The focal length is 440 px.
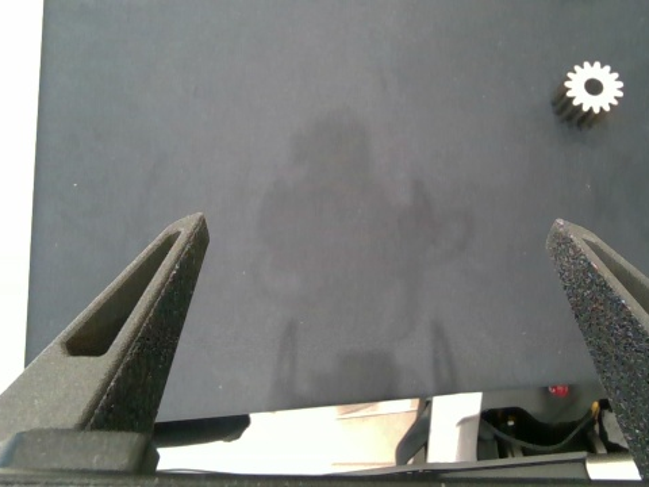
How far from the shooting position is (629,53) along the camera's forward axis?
1.138ft

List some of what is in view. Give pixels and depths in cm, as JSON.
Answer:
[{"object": "gear", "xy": [594, 89], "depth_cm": 32.8}]

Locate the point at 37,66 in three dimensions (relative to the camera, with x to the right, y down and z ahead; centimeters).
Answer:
(-25.0, -15.4, 38.8)

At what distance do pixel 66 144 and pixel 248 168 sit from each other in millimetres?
156

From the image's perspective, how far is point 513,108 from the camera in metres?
0.346

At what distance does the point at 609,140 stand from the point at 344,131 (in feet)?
0.688

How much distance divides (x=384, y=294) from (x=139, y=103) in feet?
0.847

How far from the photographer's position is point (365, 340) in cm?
32.2

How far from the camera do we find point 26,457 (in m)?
0.059

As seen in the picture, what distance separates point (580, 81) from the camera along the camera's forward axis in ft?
1.054

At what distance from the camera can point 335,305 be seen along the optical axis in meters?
0.329

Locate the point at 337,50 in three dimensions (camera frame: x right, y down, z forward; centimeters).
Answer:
(1.1, -16.3, 37.0)

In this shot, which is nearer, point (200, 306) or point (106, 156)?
point (200, 306)

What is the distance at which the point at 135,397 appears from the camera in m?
0.081

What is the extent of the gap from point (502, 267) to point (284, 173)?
18.3 centimetres

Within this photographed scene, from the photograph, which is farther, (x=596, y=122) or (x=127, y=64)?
(x=127, y=64)

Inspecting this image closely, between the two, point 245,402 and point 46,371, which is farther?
point 245,402

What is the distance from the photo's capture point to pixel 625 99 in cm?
34.0
